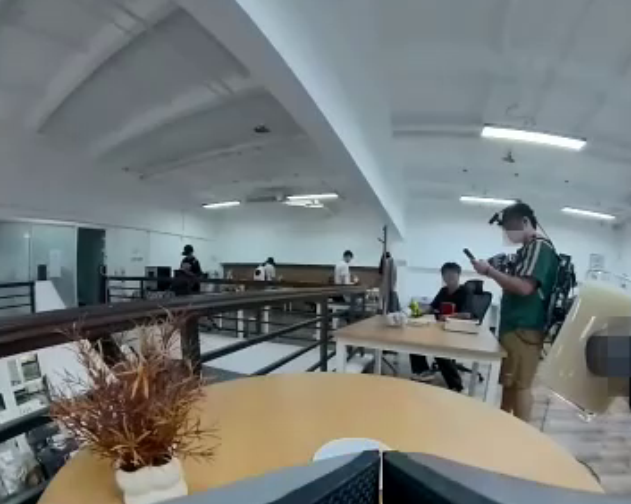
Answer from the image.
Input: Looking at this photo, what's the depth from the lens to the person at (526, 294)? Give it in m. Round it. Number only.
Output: 1.3
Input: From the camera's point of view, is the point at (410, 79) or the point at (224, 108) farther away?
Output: point at (224, 108)
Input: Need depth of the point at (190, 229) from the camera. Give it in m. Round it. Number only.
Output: 6.8
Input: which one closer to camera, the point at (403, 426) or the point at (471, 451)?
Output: point at (471, 451)
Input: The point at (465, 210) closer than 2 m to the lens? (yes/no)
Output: No
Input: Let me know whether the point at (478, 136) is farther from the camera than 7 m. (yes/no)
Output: No
